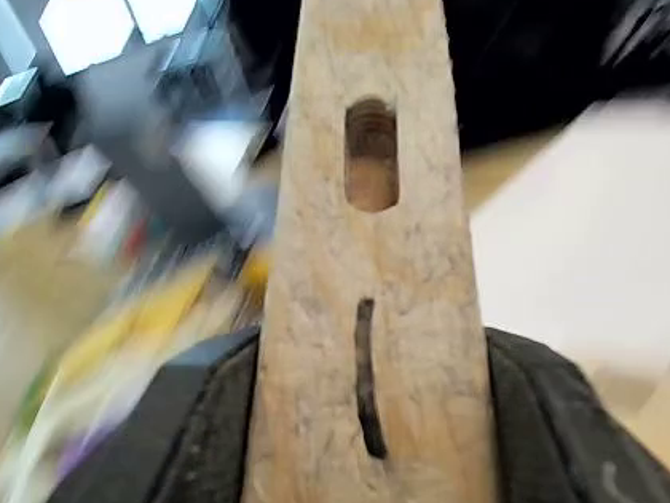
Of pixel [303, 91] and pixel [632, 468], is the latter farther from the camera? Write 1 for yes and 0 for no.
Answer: 0
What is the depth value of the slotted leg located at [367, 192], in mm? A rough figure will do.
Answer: Along the camera's viewing axis, the slotted leg located at [367, 192] is 104 mm out.
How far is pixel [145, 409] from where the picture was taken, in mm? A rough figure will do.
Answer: Looking through the camera, pixel [145, 409] is about 69 mm away.
